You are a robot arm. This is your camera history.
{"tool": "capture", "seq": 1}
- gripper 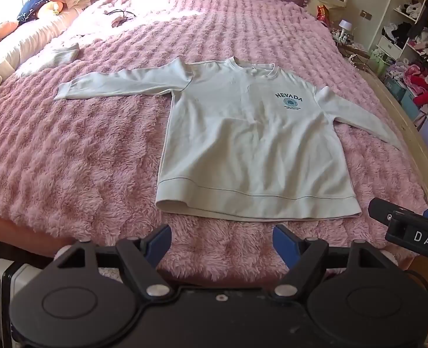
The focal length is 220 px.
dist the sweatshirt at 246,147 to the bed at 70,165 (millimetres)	411
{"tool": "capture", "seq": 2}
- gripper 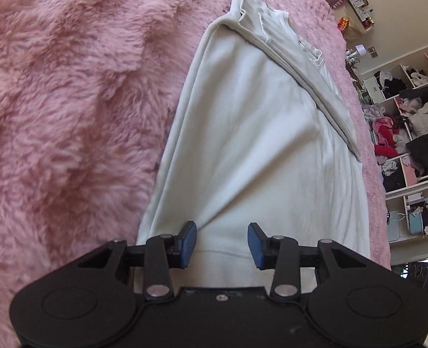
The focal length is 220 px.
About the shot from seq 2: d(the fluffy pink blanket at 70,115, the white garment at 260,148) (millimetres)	155
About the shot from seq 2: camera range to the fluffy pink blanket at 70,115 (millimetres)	100
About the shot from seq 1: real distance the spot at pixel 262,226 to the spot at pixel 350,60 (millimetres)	1447
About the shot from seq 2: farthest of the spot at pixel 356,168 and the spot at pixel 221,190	spot at pixel 356,168
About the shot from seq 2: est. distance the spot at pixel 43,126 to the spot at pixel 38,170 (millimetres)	24
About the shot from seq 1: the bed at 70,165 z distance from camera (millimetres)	419
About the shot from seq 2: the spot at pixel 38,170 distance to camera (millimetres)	83
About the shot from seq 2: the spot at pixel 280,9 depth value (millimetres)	468
